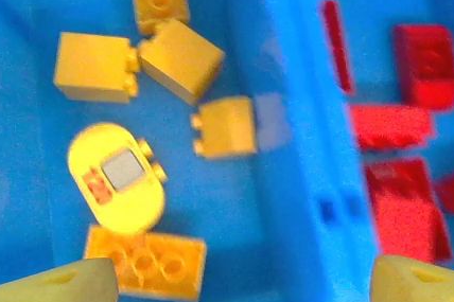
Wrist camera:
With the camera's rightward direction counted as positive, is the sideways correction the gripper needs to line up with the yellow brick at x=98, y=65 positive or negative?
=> negative
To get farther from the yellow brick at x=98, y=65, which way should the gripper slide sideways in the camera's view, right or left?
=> right
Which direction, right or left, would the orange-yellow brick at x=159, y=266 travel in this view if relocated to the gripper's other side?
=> right
